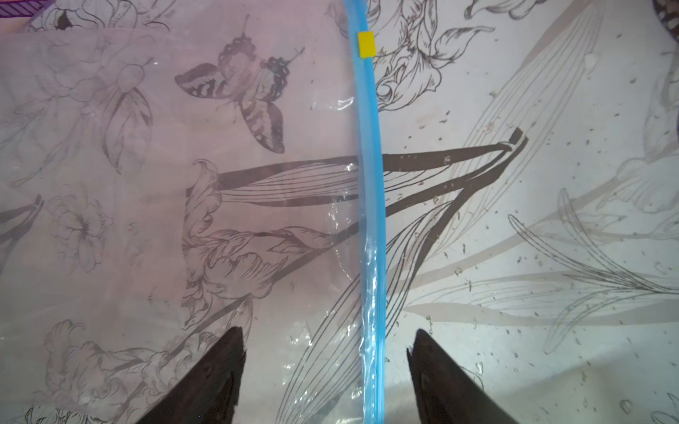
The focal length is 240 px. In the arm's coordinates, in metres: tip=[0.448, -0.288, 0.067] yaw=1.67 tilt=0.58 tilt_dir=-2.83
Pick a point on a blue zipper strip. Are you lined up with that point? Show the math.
Blue zipper strip: at (371, 172)
Spot straight below the gripper: (340, 302)
Error right in the picture ≈ 0.019 m
Error up in the picture ≈ 0.074 m
Picture right, in the arm's axes = (cos(yaw), sin(yaw)) = (cos(1.67), sin(1.67)) = (-0.099, 0.995)
Picture up, in the arm's axes = (-sin(yaw), cos(yaw)) = (-0.995, -0.099)
Move = error right * picture right + error up * picture up = 0.019 * (-0.099, 0.995) + 0.074 * (-0.995, -0.099) = (-0.076, 0.012) m
Goal = tip + move = (0.448, -0.288) + (-0.076, 0.012) = (0.372, -0.276) m
Length of the move = sqrt((-0.076)^2 + 0.012^2) = 0.077 m
Lined up (within 0.02 m)? 0.077 >= 0.02, so no
